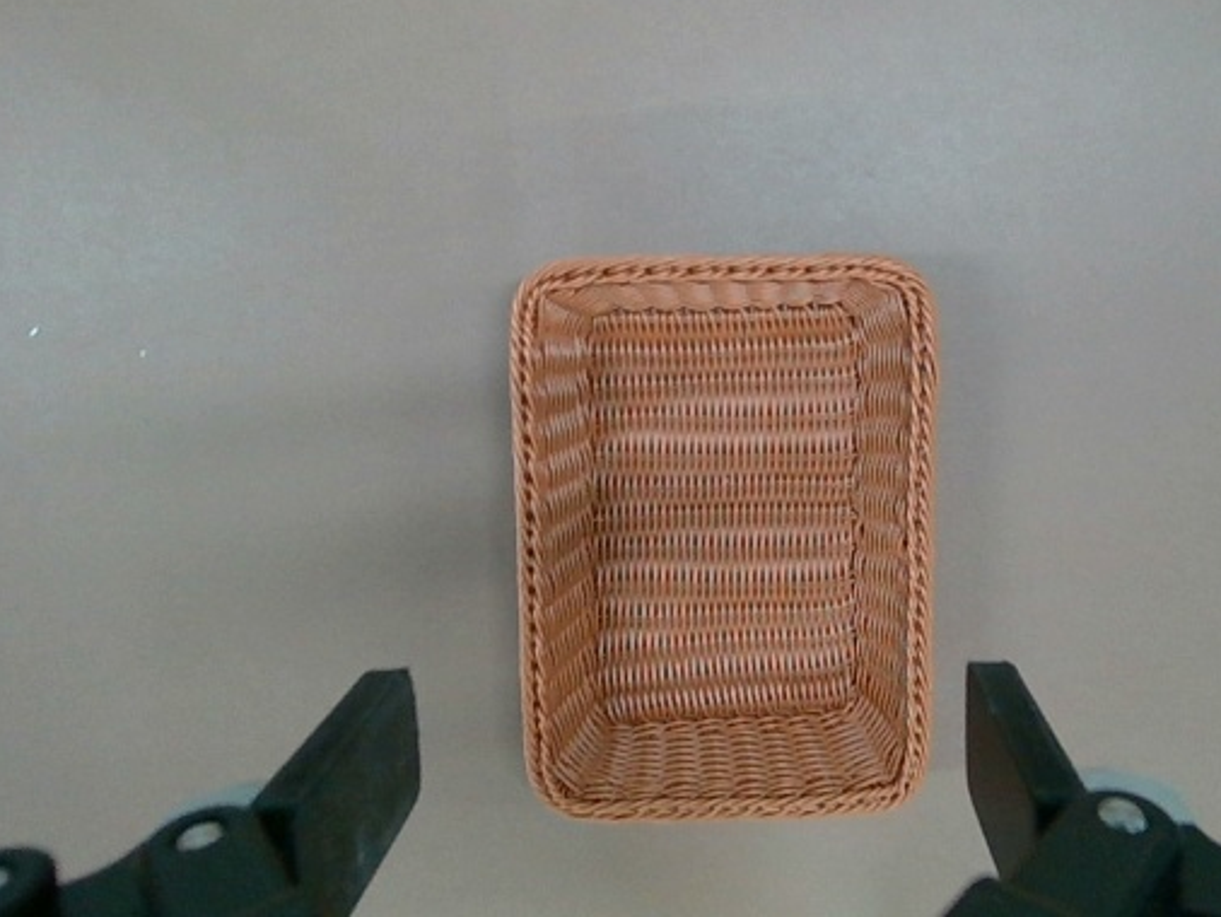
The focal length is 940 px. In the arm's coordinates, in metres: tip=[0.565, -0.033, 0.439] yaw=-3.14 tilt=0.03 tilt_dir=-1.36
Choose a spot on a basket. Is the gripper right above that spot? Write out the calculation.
Basket: at (725, 416)
Going straight down, the gripper lands at: (734, 378)
Gap right in the image: about -0.006 m
Gap up in the image: about -0.023 m
Image right, in the arm's axes = (cos(yaw), sin(yaw)) = (cos(-3.14), sin(-3.14)) = (-1.000, -0.002)
Image up, in the arm's axes = (-sin(yaw), cos(yaw)) = (0.002, -1.000)
Move = gap right * image right + gap up * image up = -0.006 * (-1.000, -0.002) + (-0.023) * (0.002, -1.000) = (0.006, 0.023) m
New position = tip + move = (0.565, -0.033) + (0.006, 0.023) = (0.571, -0.010) m
Length of the move = sqrt(0.006^2 + 0.023^2) = 0.024 m
Lined up (within 0.02 m)? 0.024 >= 0.02, so no
